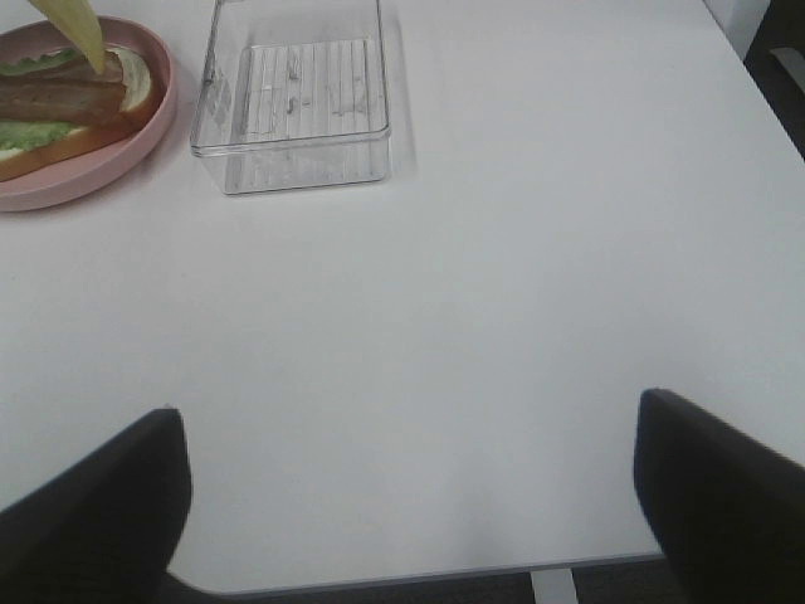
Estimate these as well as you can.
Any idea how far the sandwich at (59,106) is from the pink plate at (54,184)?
About 3.1in
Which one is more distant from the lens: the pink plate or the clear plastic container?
The clear plastic container
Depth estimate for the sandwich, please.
About 18.5in
